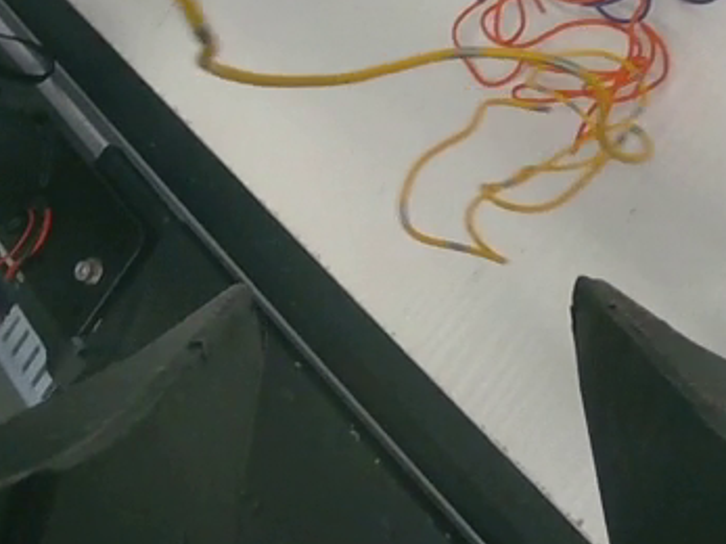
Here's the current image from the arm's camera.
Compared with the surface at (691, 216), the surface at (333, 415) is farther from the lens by 7 cm.
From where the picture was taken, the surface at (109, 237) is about 42 cm away.
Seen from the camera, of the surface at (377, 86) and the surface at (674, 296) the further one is the surface at (377, 86).
